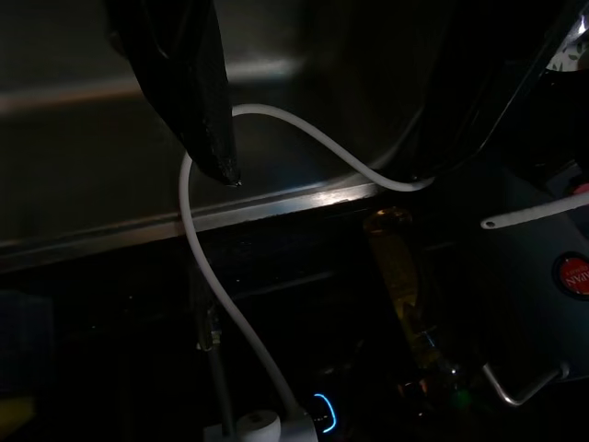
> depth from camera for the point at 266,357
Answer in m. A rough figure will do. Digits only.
0.35
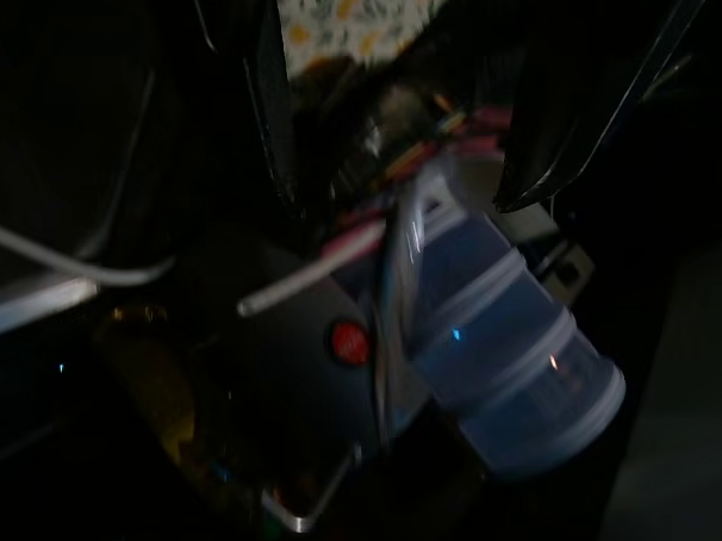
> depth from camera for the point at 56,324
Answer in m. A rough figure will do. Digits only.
0.41
